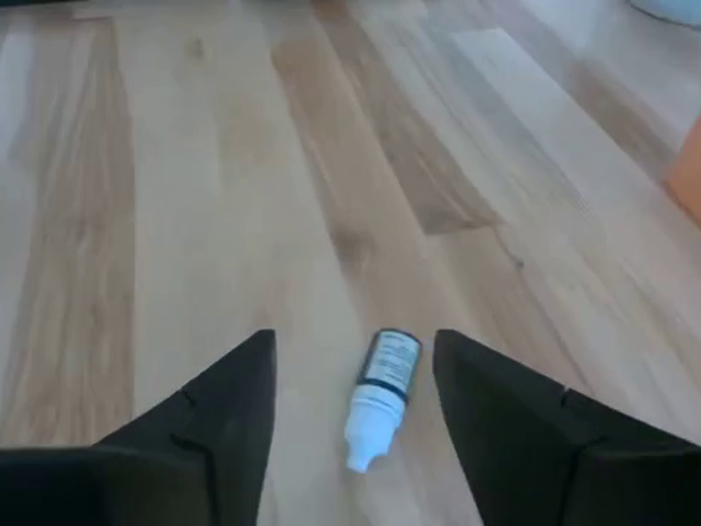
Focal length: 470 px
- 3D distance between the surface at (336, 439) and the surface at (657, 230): 18.6 cm
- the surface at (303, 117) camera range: 27.5 cm
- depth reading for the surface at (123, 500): 3.6 cm
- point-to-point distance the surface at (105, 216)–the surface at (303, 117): 12.3 cm
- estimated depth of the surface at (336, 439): 16.1 cm
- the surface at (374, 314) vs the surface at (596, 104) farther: the surface at (596, 104)
